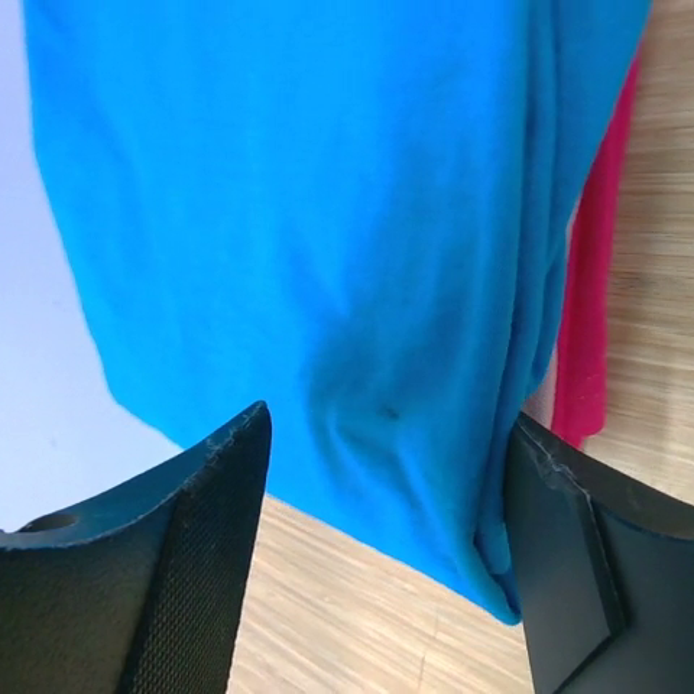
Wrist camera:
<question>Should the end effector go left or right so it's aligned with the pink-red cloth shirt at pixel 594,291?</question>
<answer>right</answer>
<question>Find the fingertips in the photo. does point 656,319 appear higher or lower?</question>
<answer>higher</answer>
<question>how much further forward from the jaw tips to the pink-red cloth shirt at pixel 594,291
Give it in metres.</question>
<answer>0.037</answer>
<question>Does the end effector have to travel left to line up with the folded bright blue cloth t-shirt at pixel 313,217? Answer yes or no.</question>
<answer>yes</answer>
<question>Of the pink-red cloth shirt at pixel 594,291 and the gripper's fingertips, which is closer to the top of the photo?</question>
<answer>the pink-red cloth shirt at pixel 594,291</answer>
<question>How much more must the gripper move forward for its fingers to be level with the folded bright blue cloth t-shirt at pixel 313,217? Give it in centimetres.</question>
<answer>4.1</answer>
